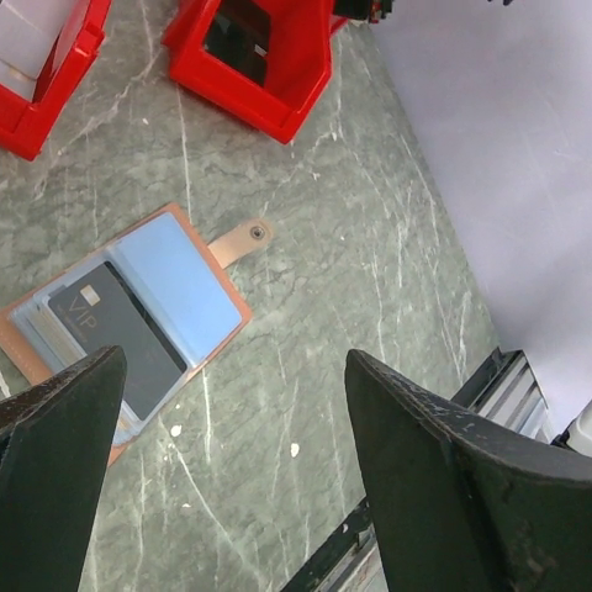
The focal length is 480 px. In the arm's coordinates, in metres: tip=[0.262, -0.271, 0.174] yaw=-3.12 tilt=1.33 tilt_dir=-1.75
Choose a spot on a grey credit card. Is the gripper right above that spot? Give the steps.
Grey credit card: at (98, 307)
Going straight down, the gripper lands at: (59, 419)
Error right in the image ≈ 0.005 m
Error up in the image ≈ 0.061 m
Image right, in the arm's axes = (cos(yaw), sin(yaw)) = (cos(-3.12), sin(-3.12)) = (-1.000, -0.022)
Image up, in the arm's axes = (-sin(yaw), cos(yaw)) = (0.022, -1.000)
Move = error right * image right + error up * image up = 0.005 * (-1.000, -0.022) + 0.061 * (0.022, -1.000) = (-0.004, -0.061) m
Target = tip + move = (0.262, -0.271) + (-0.004, -0.061) = (0.258, -0.332) m
Distance to move = sqrt((-0.004)^2 + (-0.061)^2) = 0.061 m
Lined up (within 0.02 m)? 0.061 >= 0.02, so no
